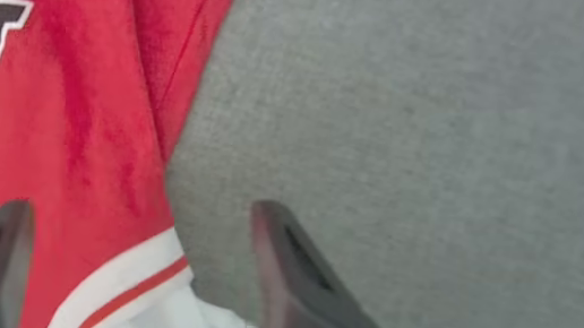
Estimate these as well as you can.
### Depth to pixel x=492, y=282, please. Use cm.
The depth is 22.0 cm.

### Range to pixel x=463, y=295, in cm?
Close to 21.9 cm.

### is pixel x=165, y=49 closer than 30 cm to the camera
Yes

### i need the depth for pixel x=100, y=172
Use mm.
It's 186 mm away.

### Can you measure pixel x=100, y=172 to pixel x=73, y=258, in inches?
Approximately 1.3 in.

